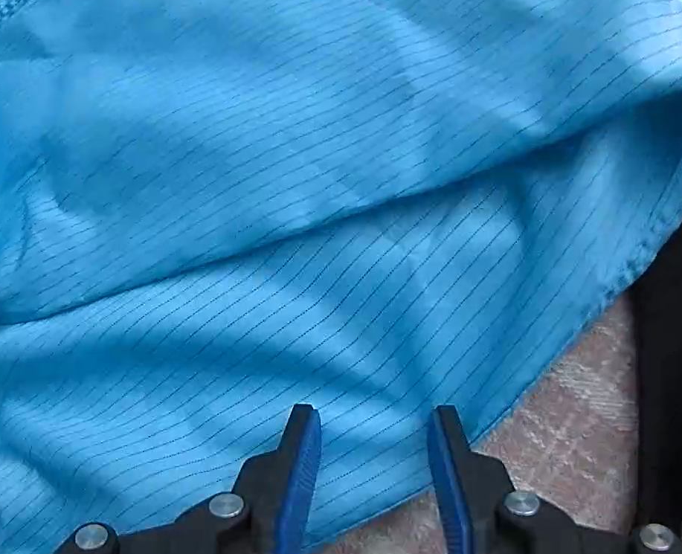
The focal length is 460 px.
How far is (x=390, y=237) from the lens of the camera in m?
0.125

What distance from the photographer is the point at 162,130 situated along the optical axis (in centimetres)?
14.9

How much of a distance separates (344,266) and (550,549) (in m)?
0.087

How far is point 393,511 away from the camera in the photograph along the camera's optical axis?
0.371 ft

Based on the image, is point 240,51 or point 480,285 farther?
point 240,51

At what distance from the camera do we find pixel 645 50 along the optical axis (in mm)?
106

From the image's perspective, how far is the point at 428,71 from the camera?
130mm

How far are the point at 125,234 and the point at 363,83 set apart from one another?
9.3 cm

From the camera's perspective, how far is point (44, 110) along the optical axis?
169mm

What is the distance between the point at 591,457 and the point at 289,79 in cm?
14.9

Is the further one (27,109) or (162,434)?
(27,109)

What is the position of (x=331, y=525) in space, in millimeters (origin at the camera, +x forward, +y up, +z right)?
(110, -66, -3)

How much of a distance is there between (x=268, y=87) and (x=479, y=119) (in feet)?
0.233

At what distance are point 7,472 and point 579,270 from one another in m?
0.202

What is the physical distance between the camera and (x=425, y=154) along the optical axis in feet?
0.412

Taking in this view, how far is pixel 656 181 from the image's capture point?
0.389ft

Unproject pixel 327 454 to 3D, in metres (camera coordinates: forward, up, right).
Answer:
(0.113, -0.046, -0.004)

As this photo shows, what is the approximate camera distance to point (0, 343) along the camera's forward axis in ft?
0.446

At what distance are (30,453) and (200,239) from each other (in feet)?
0.320

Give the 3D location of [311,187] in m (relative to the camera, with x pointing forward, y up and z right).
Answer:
(0.131, 0.026, -0.009)
